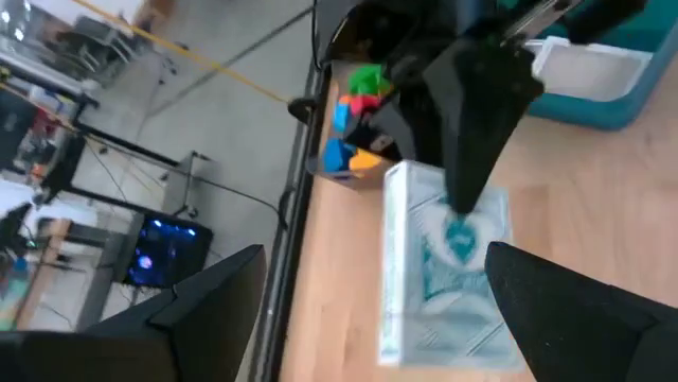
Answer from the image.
Question: To get my fingers lined up with the box at pixel (x=445, y=264), which way and how far do I move sideways in centimetres? No need to be exact. Digits only. Use signs: + is right.
Answer: 4

Question: how far in front of the tool tip is the box at pixel (x=445, y=264), along the approach
Give it in centimetres. No need to be exact. Digits only.
Answer: 4

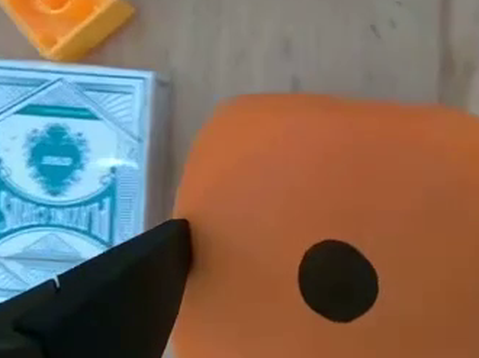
Question: To get my fingers lined up with the card deck, which way and how far do I move sideways in centimetres? No need to be exact. Digits only. Count right as positive.
Answer: -10

Question: how far in front of the tool tip is the card deck, along the approach
Give it in centimetres. No need to be exact. Digits only.
Answer: 5

